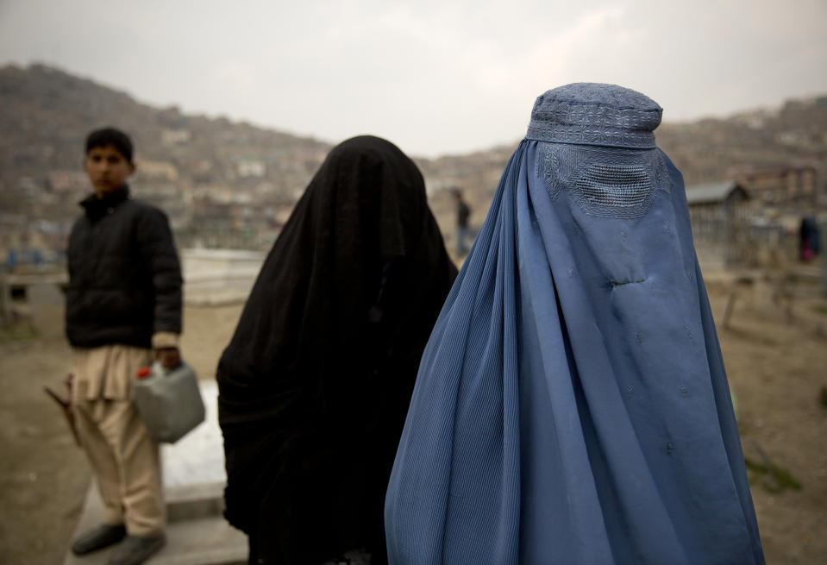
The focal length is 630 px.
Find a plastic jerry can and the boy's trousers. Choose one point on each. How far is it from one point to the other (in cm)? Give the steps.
Plastic jerry can: pixel (168, 401), depth ~ 226.4 cm
Boy's trousers: pixel (117, 436), depth ~ 236.7 cm
Gap across the image ~ 27.5 cm
Depth gap = 236.7 - 226.4 = 10.3 cm
Total distance = sqrt(gap across the image**2 + depth gap**2) = sqrt(27.5**2 + 10.3**2) = 29.4 cm
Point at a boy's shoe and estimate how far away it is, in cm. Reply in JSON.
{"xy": [98, 538], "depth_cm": 248.0}
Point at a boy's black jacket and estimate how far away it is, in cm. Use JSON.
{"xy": [122, 273], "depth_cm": 237.2}
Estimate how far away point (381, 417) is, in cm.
157.0
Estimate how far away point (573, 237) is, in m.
1.26
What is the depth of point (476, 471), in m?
1.21
